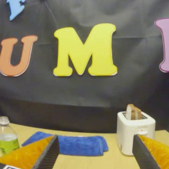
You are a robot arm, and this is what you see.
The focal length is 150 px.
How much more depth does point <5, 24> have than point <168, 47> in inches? Depth difference is 14.9 in.
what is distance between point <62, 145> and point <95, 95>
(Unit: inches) Estimated: 12.6 in.
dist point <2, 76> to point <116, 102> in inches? About 30.0 in.
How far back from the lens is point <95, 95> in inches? Estimated at 30.2 in.
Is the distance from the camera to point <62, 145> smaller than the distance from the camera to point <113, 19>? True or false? true
